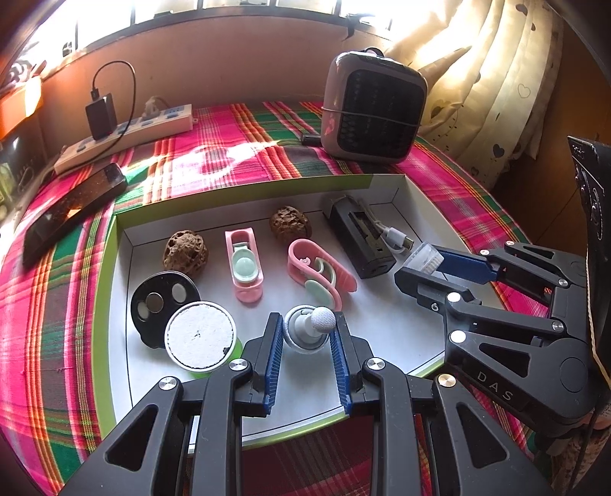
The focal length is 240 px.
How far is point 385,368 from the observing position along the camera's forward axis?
0.244ft

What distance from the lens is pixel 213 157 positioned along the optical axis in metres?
0.229

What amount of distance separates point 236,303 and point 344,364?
8.0cm

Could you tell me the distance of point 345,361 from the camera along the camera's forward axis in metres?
0.080

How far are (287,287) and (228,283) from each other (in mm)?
38

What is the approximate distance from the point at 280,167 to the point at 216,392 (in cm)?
21.9

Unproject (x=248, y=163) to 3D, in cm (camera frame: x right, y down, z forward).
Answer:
(-6.0, -10.0, 22.8)

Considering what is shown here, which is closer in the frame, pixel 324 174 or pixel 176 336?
pixel 176 336

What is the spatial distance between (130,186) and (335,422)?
10.45 inches

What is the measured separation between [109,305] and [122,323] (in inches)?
0.67

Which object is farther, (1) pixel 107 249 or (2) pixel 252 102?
(2) pixel 252 102

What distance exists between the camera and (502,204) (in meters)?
0.681

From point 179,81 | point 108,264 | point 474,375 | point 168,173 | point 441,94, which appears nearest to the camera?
point 474,375

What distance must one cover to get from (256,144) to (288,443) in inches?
11.46

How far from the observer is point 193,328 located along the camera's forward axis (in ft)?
0.298

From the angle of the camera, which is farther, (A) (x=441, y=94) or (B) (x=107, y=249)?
(A) (x=441, y=94)

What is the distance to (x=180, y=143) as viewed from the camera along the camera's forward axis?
0.249m

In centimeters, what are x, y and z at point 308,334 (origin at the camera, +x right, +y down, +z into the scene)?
(0.2, 3.5, 10.5)

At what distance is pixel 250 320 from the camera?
0.428 feet

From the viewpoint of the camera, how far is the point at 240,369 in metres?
0.075

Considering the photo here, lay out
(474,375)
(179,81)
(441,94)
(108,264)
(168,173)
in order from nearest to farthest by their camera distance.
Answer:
(474,375) < (108,264) < (168,173) < (179,81) < (441,94)

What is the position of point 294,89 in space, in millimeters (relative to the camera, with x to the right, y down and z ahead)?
(-24, -361, 406)

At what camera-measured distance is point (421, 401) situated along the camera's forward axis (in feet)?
0.202
